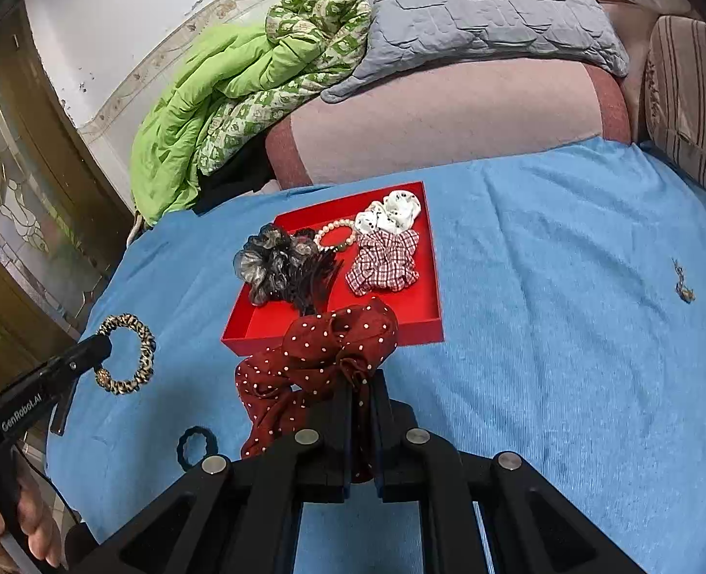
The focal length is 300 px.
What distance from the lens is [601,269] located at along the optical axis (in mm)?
233

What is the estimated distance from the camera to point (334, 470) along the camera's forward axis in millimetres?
66

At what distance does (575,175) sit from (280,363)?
0.485 meters

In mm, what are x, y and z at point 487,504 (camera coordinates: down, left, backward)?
(56, -35, -56)

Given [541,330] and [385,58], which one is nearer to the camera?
[541,330]

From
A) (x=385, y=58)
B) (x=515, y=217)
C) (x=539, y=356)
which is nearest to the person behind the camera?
(x=539, y=356)

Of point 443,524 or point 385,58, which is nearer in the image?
point 443,524

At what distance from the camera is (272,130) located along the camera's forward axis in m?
0.568

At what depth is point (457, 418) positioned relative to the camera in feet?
0.673

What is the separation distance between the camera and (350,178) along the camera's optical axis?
57.6 cm

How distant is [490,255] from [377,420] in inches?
10.94

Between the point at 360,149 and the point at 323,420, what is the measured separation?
0.542 meters

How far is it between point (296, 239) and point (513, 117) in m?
0.442

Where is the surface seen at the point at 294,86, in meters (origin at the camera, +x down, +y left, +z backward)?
(-0.398, 0.115, -0.488)

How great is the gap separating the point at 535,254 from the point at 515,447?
20.5 cm

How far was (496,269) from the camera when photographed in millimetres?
291

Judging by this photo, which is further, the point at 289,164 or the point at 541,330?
the point at 289,164

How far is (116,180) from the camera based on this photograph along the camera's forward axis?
3.013ft

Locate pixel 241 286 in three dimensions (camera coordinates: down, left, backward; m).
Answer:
(-0.002, 0.165, -0.420)

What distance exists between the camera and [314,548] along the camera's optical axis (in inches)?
6.27

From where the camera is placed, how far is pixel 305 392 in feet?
0.373

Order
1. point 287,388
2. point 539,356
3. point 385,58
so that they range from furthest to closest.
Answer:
point 385,58 > point 539,356 > point 287,388

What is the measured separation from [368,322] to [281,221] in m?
0.385
